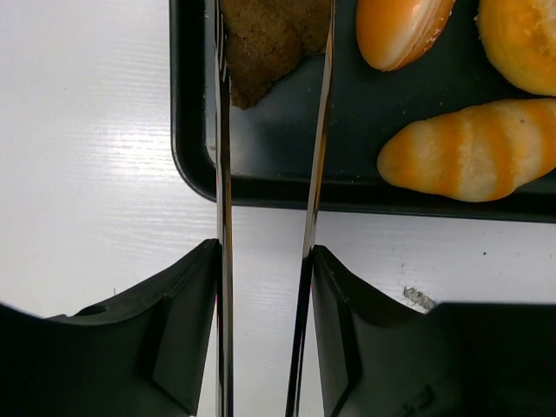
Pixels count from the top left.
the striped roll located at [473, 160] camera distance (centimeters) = 20
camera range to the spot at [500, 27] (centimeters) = 19
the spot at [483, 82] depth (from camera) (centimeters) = 23
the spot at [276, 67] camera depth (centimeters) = 20
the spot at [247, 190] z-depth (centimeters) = 23
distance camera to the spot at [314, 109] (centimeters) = 23
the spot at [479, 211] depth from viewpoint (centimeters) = 23
